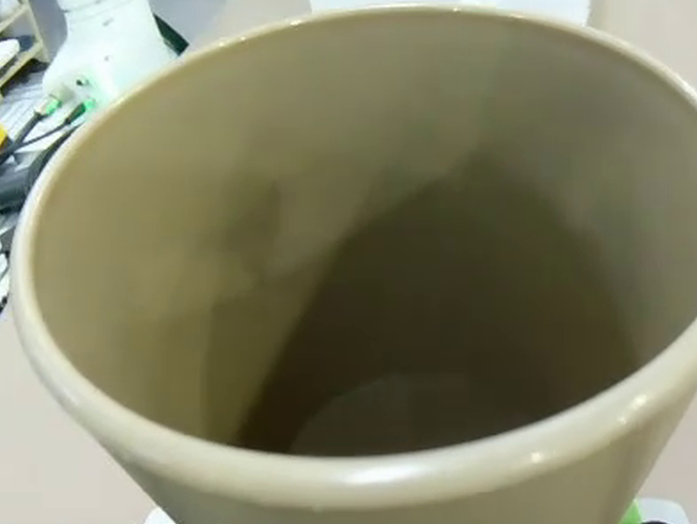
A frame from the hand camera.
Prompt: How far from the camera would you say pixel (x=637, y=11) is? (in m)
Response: 0.492m

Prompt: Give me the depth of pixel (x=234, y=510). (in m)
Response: 0.054m

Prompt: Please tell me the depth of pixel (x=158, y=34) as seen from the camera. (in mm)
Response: 789mm

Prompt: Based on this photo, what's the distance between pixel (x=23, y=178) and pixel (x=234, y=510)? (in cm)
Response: 73.2cm

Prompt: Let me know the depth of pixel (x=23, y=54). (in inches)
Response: 112.5in

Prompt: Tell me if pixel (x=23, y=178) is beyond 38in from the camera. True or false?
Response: false

